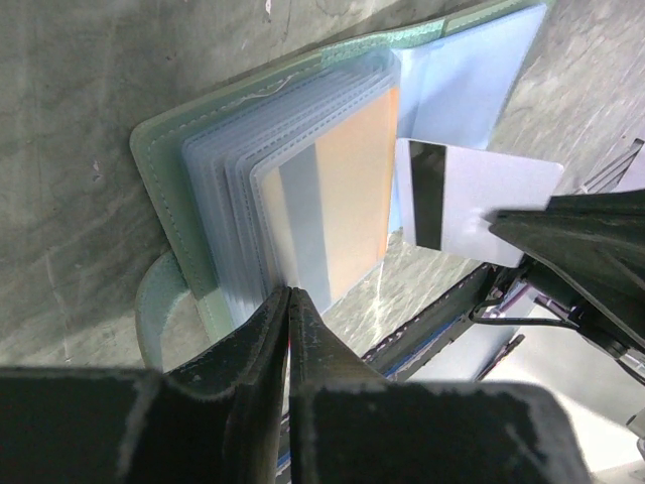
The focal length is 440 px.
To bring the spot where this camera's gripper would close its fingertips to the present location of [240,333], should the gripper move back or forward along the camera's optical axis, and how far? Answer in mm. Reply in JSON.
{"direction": "back", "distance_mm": 49}

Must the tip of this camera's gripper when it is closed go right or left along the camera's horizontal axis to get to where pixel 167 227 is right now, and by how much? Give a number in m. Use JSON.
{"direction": "left", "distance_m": 0.031}

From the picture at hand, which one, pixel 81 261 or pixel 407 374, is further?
pixel 407 374

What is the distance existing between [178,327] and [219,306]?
17mm

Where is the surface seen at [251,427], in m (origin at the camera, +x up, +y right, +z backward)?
(-0.030, -0.012, -0.070)

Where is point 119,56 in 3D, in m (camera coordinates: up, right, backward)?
(0.038, -0.042, -0.088)

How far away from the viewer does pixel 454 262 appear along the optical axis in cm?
33.4

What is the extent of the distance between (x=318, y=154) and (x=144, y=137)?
0.044 m

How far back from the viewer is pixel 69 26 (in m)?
0.079

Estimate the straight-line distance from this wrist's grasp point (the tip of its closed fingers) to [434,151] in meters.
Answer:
0.071

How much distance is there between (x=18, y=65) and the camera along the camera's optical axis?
0.077 meters

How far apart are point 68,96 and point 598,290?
0.185m

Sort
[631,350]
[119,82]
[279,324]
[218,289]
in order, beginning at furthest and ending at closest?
[631,350] > [218,289] > [279,324] > [119,82]

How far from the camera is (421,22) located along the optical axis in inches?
5.50

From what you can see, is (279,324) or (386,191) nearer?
(279,324)

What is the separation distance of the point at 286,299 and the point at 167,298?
0.125ft

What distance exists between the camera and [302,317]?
0.112 m

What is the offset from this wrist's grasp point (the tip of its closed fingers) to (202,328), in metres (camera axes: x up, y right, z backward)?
(-0.014, -0.033, -0.013)

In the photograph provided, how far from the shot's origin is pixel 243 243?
0.403 feet

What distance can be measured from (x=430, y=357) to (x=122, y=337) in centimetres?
37.1

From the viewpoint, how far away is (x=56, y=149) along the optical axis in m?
0.090

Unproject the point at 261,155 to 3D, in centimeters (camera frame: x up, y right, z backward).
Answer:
(2.1, -1.5, -10.6)

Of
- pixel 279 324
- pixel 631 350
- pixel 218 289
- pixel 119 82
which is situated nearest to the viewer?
pixel 119 82

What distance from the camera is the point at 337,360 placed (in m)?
0.085

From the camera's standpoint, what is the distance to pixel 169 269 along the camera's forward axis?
0.425 ft

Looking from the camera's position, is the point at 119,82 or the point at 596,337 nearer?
the point at 119,82

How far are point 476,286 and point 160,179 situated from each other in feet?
1.219
